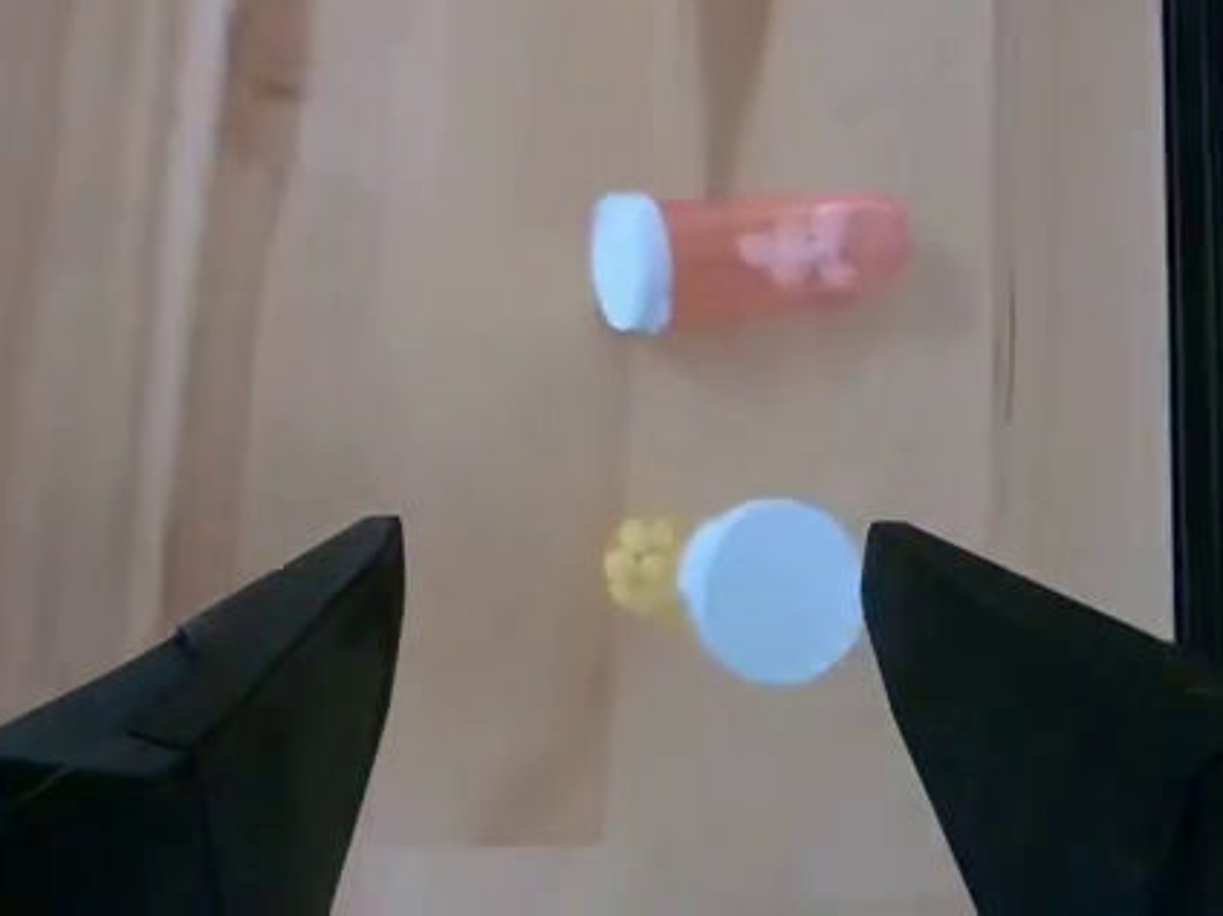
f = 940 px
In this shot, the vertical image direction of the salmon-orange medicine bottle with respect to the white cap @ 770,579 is up.
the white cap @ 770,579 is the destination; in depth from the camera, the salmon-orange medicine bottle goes closer
